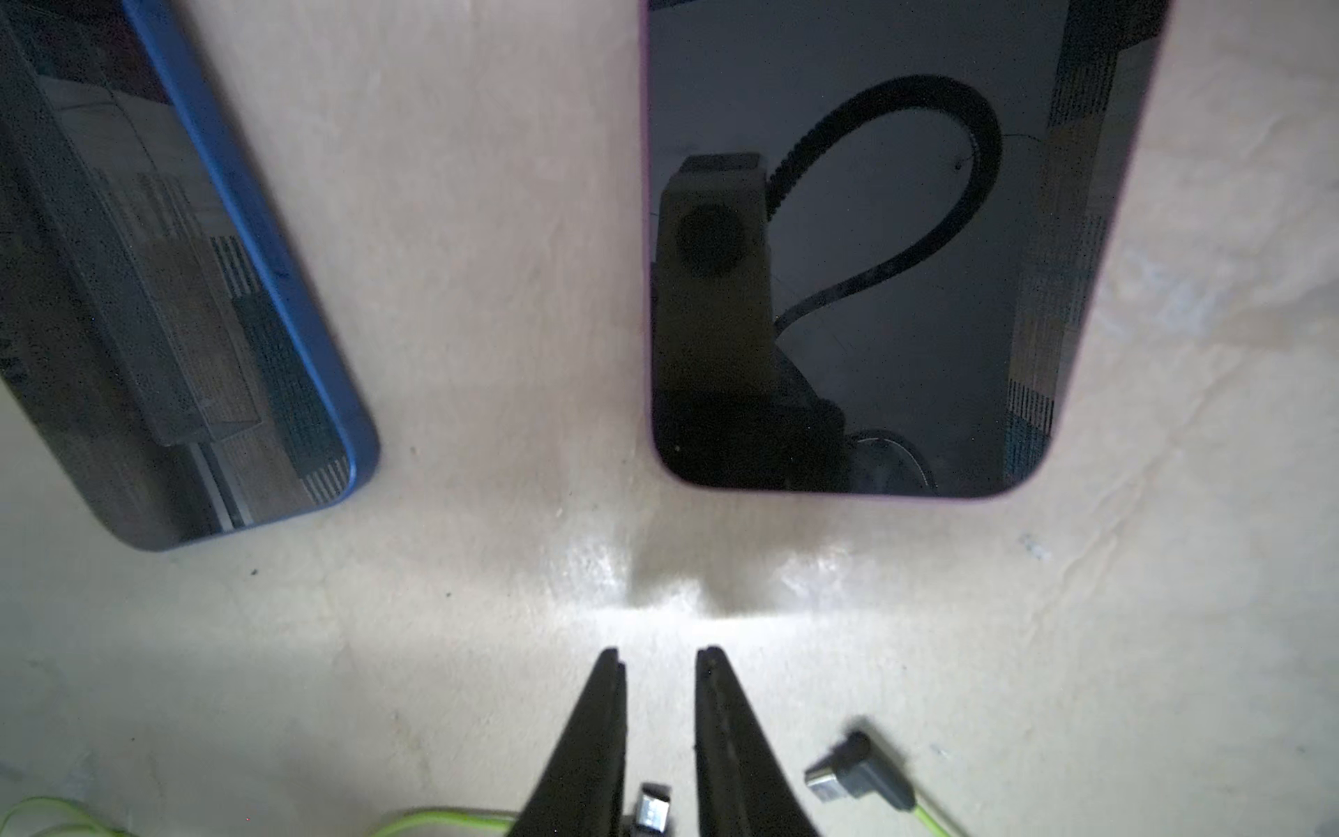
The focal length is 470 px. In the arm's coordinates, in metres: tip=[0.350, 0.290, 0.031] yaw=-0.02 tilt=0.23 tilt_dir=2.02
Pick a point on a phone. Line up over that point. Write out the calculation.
Phone: at (890, 152)
Spot straight below the gripper: (671, 626)
Error right in the image ≈ 0.036 m
Error up in the image ≈ 0.093 m
Image right, in the arm's axes = (cos(yaw), sin(yaw)) = (cos(-0.02), sin(-0.02)) = (1.000, -0.020)
Image up, in the arm's axes = (-sin(yaw), cos(yaw)) = (0.020, 1.000)
Move = error right × image right + error up × image up = 0.036 × (1.000, -0.020) + 0.093 × (0.020, 1.000) = (0.038, 0.092) m
New position = tip + move = (0.350, 0.290) + (0.038, 0.092) = (0.388, 0.382) m
Distance to move = √(0.038² + 0.092²) = 0.100 m
Already lined up (within 0.02 m)? 0.100 ≥ 0.02, so no
